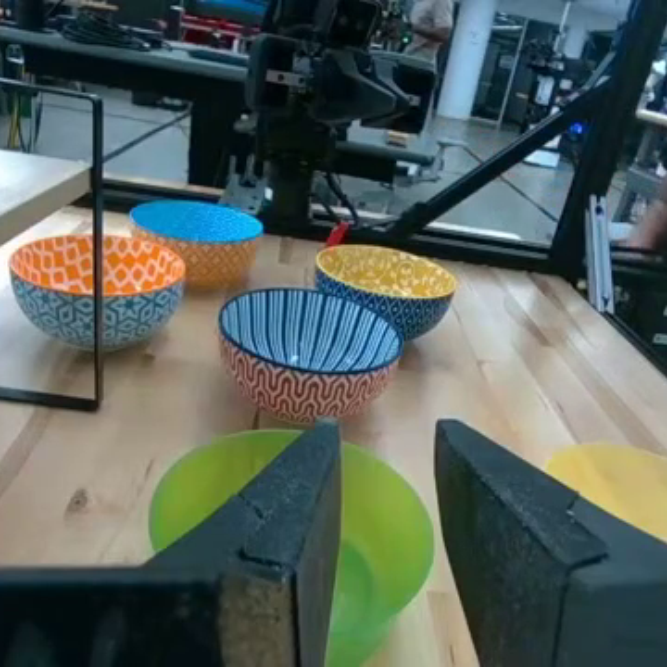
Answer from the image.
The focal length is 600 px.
To bring the patterned orange bowl near [225, 247] to the horizontal middle of the image, push it to the right.
The way the green bowl near [386, 549] must go, vertically in the frame, to land at the patterned orange bowl near [225, 247] is up.
To place the patterned orange bowl near [225, 247] at the green bowl near [386, 549], the robot would have to move it horizontally to the right in the image.
toward the green bowl near [386, 549], the camera-relative depth direction for the patterned orange bowl near [225, 247]: closer
